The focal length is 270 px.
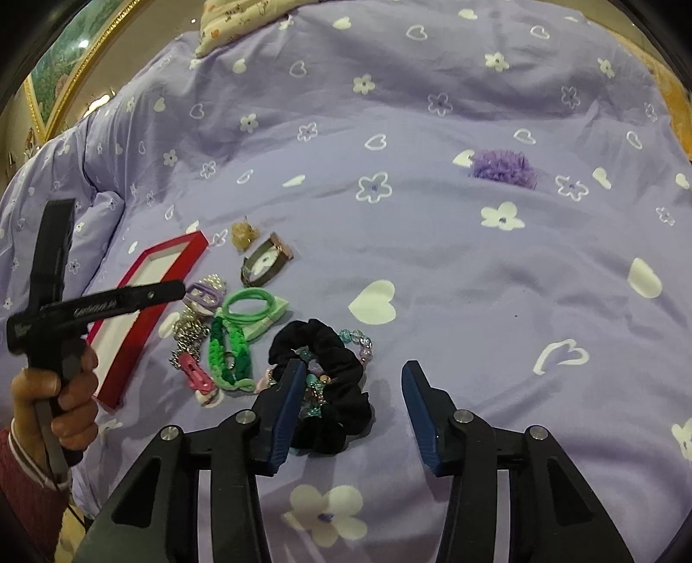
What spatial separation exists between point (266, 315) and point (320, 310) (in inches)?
1.75

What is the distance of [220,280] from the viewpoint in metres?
0.267

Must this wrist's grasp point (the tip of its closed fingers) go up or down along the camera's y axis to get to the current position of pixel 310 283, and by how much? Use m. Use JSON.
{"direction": "up", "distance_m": 0.048}

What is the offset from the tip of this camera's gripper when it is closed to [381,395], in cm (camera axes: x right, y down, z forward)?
(1.6, 2.1, 1.9)

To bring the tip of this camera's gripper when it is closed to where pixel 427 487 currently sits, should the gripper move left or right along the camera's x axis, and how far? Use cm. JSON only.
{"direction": "right", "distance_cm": 3.3}

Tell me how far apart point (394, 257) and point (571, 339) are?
15.2cm

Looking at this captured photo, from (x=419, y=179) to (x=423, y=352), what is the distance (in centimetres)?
19.8

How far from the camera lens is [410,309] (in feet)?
0.601

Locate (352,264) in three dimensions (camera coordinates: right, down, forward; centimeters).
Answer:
(0.1, -2.8, 22.7)

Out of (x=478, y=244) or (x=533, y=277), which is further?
(x=478, y=244)

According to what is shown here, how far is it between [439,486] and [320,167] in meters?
0.400

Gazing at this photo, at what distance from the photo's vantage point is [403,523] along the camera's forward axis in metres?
0.088

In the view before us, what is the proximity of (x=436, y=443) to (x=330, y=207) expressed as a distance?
0.891 ft

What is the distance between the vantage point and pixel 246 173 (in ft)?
1.427

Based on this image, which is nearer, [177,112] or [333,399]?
[333,399]

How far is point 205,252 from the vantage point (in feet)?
1.153

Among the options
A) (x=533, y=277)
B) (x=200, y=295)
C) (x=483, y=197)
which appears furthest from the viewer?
(x=200, y=295)

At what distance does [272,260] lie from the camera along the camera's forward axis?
27.1 centimetres

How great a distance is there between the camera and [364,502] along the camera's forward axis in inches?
3.71

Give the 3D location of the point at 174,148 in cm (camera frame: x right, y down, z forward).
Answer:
(-42.7, -35.9, 46.3)

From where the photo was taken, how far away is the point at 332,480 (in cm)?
11.2

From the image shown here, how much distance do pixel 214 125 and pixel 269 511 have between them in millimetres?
640

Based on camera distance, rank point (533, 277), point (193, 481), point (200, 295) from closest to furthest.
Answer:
point (193, 481)
point (533, 277)
point (200, 295)

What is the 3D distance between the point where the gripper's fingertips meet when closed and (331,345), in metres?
0.031

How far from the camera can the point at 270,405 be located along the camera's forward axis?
0.085 metres

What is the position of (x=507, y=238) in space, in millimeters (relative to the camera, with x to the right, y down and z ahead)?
(131, -49, 193)

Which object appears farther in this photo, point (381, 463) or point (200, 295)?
point (200, 295)
